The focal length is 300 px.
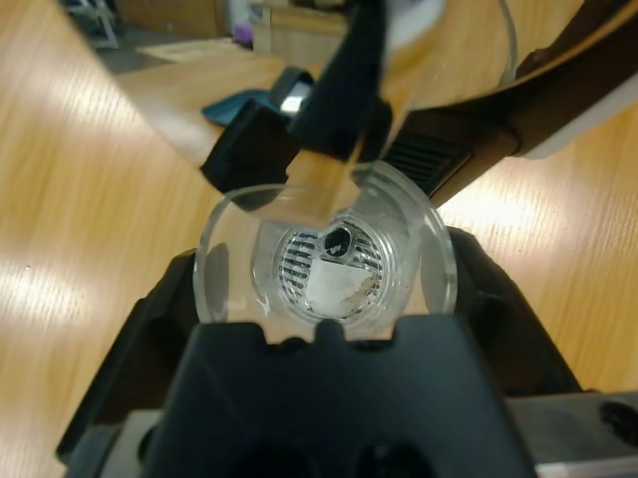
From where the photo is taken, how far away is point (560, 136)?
62mm

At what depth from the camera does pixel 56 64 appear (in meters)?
0.216

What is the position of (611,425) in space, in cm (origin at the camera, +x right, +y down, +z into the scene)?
(4.5, 2.7, 4.5)

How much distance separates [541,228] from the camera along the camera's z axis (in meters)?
0.181

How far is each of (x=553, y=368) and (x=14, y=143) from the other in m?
0.341

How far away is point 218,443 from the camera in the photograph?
0.041 meters

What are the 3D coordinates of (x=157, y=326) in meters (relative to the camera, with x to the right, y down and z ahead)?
(-0.045, 0.018, 0.079)

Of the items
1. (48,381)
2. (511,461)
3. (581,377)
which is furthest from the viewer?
(48,381)

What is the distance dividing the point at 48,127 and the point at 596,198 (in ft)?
1.237

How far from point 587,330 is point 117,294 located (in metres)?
0.301

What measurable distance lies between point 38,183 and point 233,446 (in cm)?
27.2

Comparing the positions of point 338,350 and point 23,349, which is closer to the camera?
point 338,350

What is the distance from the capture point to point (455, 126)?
68 millimetres

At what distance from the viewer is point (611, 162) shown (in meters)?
0.178

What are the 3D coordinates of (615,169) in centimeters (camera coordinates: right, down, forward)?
(17.9, -5.5, 17.8)

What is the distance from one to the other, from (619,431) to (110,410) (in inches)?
3.64

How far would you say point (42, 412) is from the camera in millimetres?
201

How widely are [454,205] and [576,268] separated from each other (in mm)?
81

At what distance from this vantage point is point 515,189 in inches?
7.22

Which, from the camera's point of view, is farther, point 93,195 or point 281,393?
point 93,195

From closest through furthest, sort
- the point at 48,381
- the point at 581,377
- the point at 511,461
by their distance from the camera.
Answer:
the point at 511,461 → the point at 581,377 → the point at 48,381

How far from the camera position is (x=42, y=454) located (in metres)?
0.200
